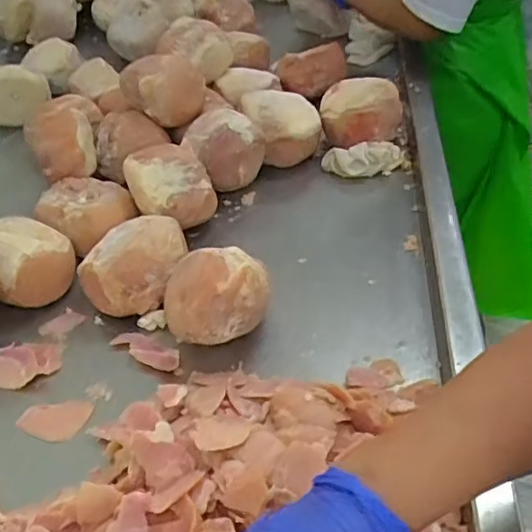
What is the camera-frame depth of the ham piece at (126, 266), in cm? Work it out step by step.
Opposite edges: (78, 266), (175, 266)
Physical span parallel to the image plane: about 12.7 cm
Span in the image = 175 - 78 = 97 px
Focal length: about 580 px
Depth = focal length * physical span / span in the image = 580 * 12.7 / 97 = 75.9 cm
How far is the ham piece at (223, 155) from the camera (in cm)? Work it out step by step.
Opposite edges: (202, 113), (251, 183)
Physical span parallel to the image plane: about 13.5 cm
Span in the image = sqrt((251 - 202)^2 + (183 - 113)^2) = 85 px
Depth = focal length * physical span / span in the image = 580 * 13.5 / 85 = 92.1 cm
